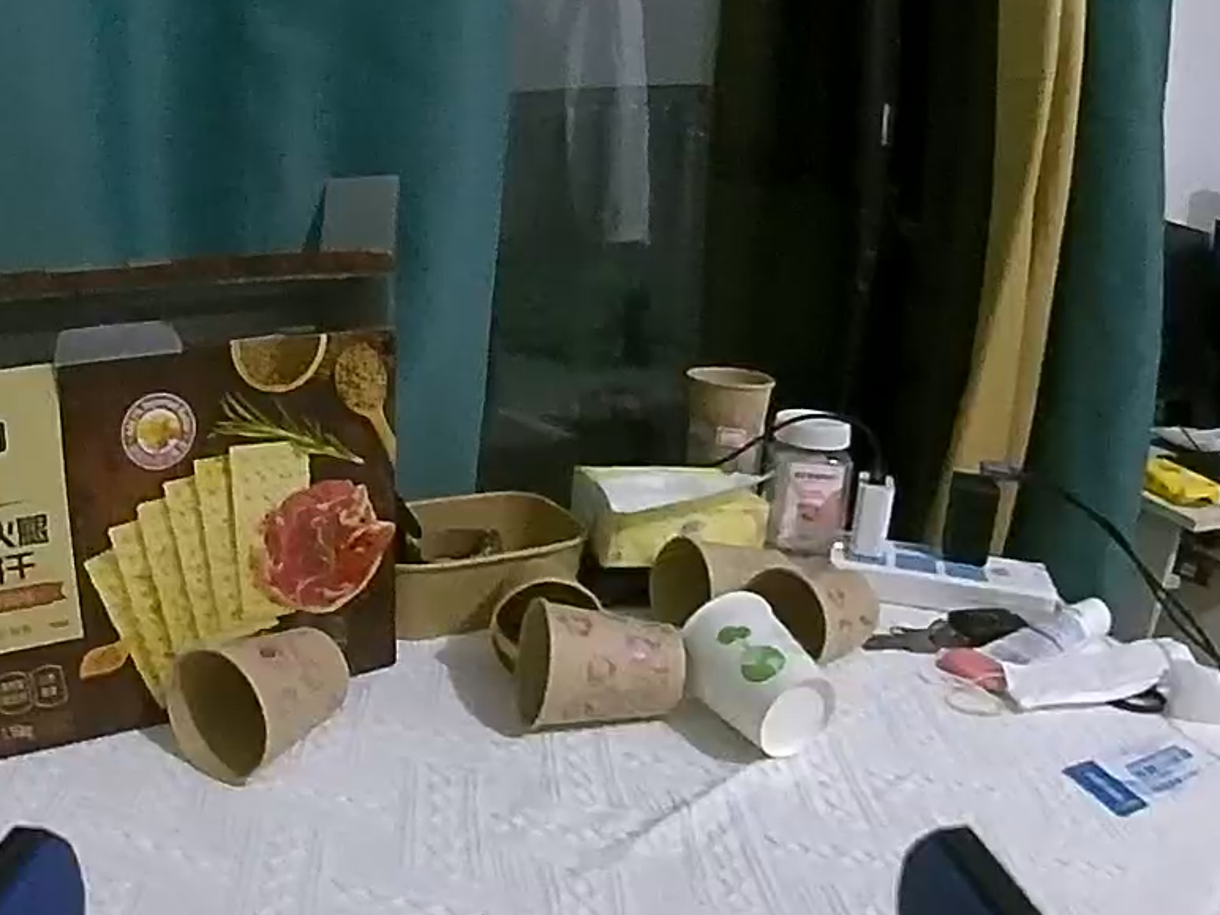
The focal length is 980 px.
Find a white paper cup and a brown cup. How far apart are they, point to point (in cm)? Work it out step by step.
White paper cup: at (756, 677), depth ≈ 51.5 cm
Brown cup: at (222, 699), depth ≈ 51.7 cm
Difference in the image plane ≈ 29.2 cm
Depth difference = 51.7 - 51.5 = 0.2 cm
Distance = √(difference in the image plane² + depth difference²) = √(29.2² + 0.2²) = 29.2 cm
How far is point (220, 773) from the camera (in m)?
0.50
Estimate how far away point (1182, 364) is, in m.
1.44
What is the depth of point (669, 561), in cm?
66.8
